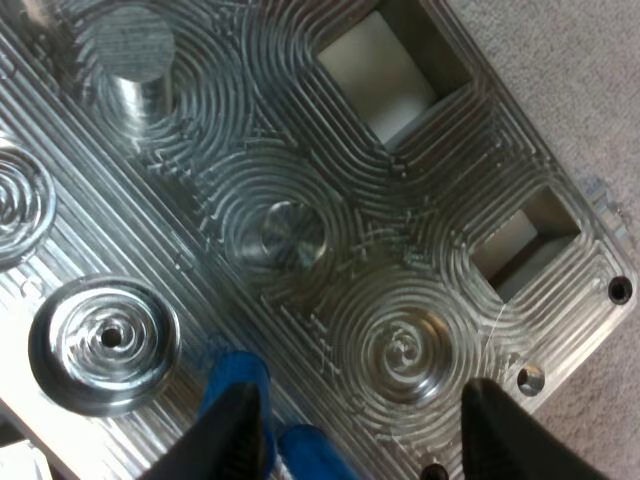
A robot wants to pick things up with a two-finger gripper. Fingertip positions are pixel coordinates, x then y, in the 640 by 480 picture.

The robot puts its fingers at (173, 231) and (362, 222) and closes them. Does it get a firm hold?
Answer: Yes

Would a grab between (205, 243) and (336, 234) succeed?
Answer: Yes

